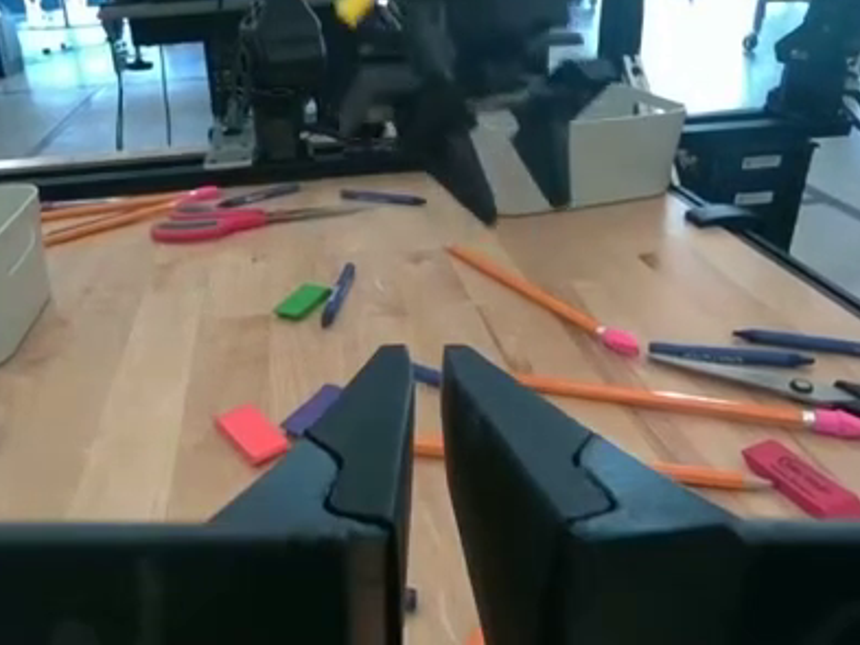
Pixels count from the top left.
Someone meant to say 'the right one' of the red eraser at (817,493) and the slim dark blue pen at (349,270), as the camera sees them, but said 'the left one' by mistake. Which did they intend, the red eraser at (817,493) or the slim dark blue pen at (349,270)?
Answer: The red eraser
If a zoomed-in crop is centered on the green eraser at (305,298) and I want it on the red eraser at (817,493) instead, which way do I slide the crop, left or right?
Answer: Right
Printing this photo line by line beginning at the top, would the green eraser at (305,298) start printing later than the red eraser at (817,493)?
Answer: No
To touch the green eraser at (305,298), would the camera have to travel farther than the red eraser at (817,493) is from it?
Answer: Yes
